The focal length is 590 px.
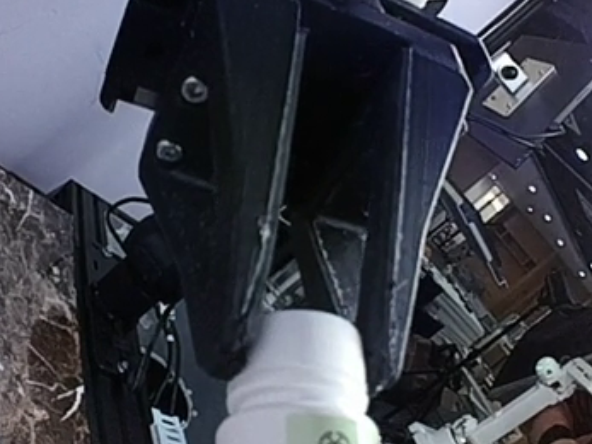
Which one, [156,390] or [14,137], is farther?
[14,137]

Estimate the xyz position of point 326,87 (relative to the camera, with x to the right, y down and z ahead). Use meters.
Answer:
(0.008, -0.035, 0.149)

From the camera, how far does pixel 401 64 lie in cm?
13.6

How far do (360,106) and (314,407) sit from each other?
8.8 centimetres

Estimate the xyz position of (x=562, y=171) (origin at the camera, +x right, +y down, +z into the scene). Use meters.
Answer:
(2.761, -0.487, 5.637)

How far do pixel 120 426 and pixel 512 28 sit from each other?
2.504 ft

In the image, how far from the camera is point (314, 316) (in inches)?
4.09

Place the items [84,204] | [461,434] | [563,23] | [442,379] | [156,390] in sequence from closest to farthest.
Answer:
[156,390] < [84,204] < [563,23] < [461,434] < [442,379]

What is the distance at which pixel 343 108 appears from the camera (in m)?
0.154

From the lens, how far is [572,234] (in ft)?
17.999

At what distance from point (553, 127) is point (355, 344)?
0.699m

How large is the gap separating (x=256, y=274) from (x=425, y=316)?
405.0cm

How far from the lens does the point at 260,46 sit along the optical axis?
11.7cm

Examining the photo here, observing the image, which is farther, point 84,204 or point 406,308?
point 84,204

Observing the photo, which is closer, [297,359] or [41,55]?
[297,359]

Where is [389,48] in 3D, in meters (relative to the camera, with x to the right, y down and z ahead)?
(0.023, -0.043, 0.139)

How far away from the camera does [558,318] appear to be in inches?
110.21

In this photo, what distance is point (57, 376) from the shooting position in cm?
50.6

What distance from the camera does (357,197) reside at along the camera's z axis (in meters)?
0.158

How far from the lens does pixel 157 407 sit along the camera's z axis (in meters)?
0.598

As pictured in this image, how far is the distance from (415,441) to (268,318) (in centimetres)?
111.9

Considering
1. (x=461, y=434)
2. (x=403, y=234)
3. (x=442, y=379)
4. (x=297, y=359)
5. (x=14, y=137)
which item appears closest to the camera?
(x=297, y=359)

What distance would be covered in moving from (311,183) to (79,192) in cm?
67.0
